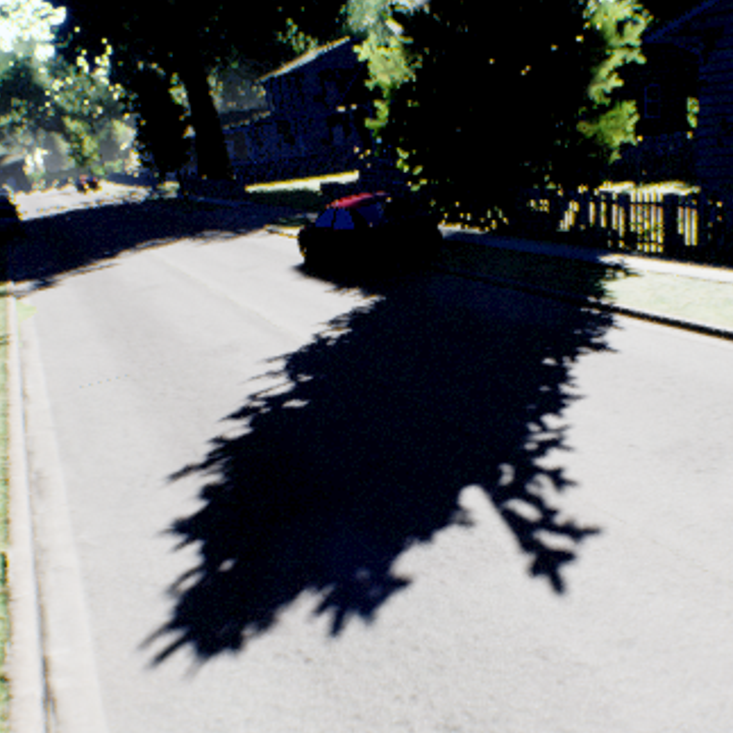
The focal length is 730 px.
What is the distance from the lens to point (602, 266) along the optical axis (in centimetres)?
1452

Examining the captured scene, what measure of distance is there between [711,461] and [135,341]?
11130 mm

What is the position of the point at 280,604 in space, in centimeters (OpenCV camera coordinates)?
(-63, 184, 552)

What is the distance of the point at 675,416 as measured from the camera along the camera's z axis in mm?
7545

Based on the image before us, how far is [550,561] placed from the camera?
5.42 meters

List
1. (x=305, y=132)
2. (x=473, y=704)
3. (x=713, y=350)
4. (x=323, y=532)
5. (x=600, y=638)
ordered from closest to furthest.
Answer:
1. (x=473, y=704)
2. (x=600, y=638)
3. (x=323, y=532)
4. (x=713, y=350)
5. (x=305, y=132)

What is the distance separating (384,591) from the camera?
5440 millimetres

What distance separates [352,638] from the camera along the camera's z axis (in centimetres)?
498

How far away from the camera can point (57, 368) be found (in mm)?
13405

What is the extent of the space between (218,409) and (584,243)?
10.7 meters

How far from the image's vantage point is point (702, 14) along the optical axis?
1648 centimetres

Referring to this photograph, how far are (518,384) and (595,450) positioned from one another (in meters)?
2.20

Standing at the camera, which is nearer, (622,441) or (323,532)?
(323,532)

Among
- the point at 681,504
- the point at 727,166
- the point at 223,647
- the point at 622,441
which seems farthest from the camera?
the point at 727,166

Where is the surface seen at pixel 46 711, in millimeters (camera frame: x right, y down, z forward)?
(-2076, 2286, 4858)

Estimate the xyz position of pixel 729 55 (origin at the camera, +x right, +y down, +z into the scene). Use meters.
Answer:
(8.32, -7.02, 16.29)

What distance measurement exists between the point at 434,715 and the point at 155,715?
180 cm

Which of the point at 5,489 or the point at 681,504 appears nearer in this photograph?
the point at 681,504

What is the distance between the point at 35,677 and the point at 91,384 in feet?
26.3

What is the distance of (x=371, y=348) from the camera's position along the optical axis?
1171 cm

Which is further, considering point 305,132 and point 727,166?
point 305,132

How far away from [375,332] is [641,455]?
21.1 feet

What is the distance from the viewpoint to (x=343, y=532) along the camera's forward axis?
6.38 metres
